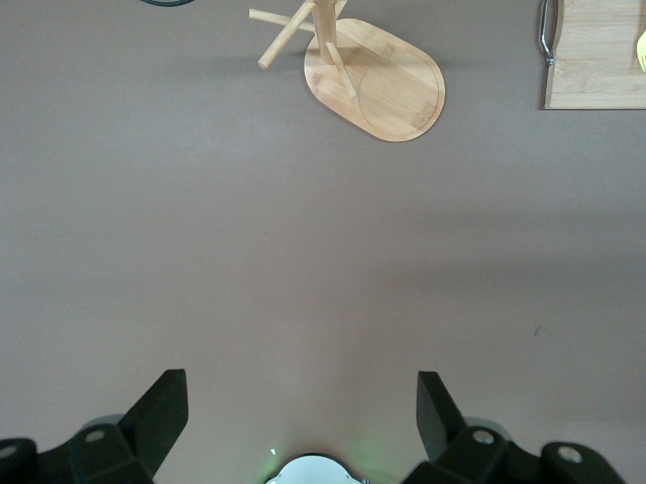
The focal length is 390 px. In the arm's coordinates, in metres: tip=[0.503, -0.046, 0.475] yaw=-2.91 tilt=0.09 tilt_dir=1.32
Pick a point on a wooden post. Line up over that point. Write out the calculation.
Wooden post: at (324, 29)
Going straight down, the gripper lands at: (332, 235)
Offset right in the picture ≈ -0.001 m
Offset up in the picture ≈ 0.254 m
Picture right, in the arm's axes = (cos(yaw), sin(yaw)) = (cos(-2.91), sin(-2.91)) = (-0.973, -0.230)
Picture up, in the arm's axes = (-sin(yaw), cos(yaw)) = (0.230, -0.973)
Move = offset right × picture right + offset up × picture up = -0.001 × (-0.973, -0.230) + 0.254 × (0.230, -0.973) = (0.059, -0.247) m
Target = tip + move = (0.503, -0.046) + (0.059, -0.247) = (0.562, -0.293) m
Length of the move = √(0.059² + (-0.247)²) = 0.254 m
Lined up before moving (within 0.02 m)? 0.254 ≥ 0.02, so no
